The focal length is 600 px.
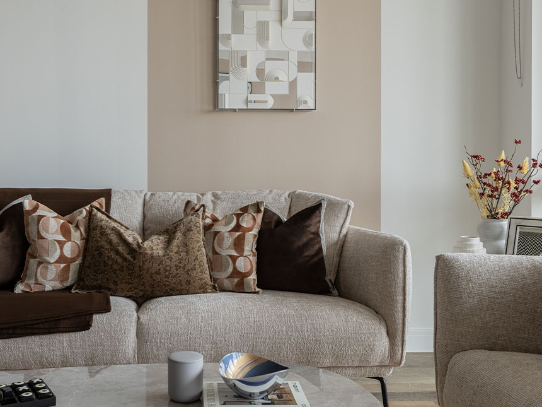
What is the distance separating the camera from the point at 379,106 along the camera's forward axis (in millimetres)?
3376

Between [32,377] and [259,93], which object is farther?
[259,93]

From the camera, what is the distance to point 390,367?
2.33 m

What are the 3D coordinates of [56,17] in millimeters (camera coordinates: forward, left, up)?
(3191, 1155, 997)

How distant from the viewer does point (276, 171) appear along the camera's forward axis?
3.34m

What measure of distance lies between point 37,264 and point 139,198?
611 mm

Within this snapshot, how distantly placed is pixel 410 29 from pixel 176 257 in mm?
1902

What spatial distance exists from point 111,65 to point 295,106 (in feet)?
3.37

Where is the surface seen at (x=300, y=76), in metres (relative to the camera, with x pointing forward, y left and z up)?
(3.28, -0.16, 0.70)

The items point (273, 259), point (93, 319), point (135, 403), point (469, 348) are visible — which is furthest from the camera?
point (273, 259)

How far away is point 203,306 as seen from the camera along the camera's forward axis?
90.2 inches

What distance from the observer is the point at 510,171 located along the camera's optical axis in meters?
2.80

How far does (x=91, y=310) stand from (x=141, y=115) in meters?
1.37

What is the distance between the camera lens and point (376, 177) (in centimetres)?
339

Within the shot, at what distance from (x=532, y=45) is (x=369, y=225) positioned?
1271mm

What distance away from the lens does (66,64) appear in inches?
126

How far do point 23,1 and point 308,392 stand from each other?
2669 millimetres

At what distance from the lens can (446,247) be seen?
3442mm

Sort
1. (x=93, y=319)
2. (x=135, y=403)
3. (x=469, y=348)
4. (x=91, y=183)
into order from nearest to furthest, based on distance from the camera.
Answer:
(x=135, y=403) → (x=469, y=348) → (x=93, y=319) → (x=91, y=183)

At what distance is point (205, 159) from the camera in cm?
330

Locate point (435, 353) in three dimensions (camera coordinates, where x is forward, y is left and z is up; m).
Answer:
(1.87, -0.51, -0.46)

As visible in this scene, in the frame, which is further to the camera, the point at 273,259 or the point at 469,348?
the point at 273,259

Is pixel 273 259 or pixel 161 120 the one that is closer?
pixel 273 259
